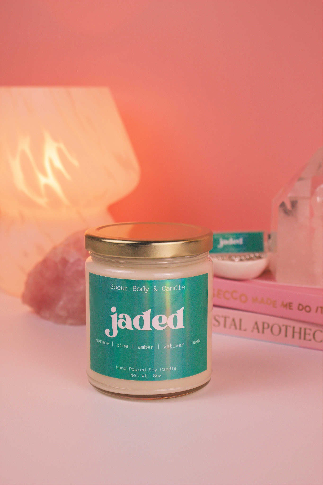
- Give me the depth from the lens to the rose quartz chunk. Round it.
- 57 cm
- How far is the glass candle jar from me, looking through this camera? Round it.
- 42 cm
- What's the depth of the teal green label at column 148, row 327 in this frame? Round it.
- 42 cm
